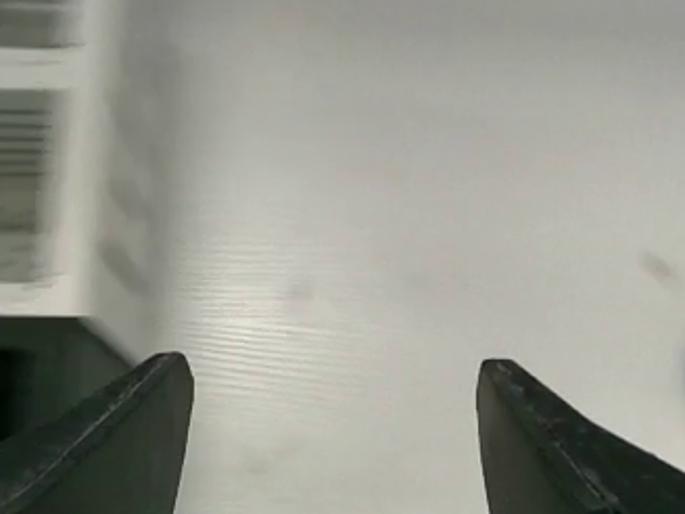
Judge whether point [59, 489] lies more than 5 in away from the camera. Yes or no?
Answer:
No
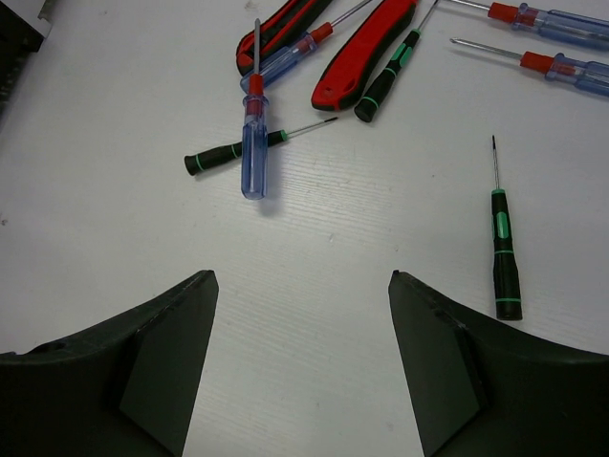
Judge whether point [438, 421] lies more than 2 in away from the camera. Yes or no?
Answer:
Yes
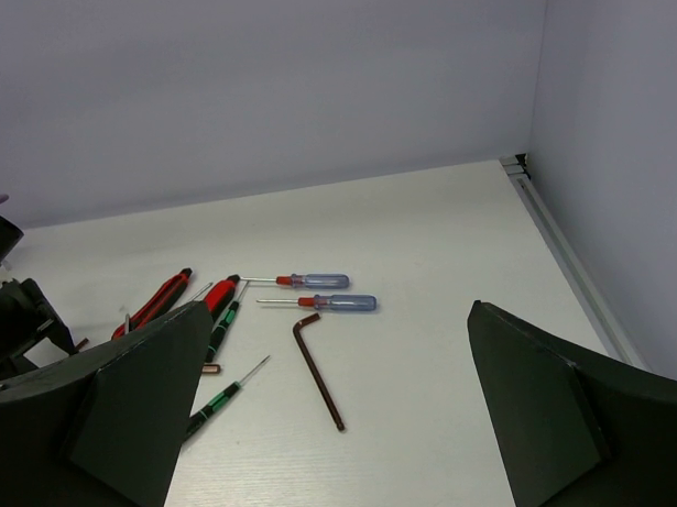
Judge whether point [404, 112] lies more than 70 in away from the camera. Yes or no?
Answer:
No
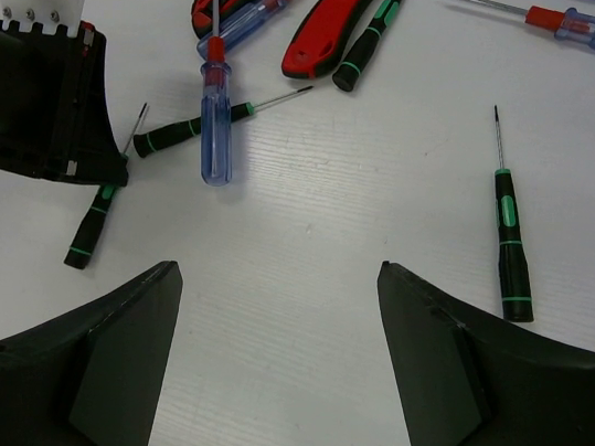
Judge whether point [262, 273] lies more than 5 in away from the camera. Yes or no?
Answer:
Yes
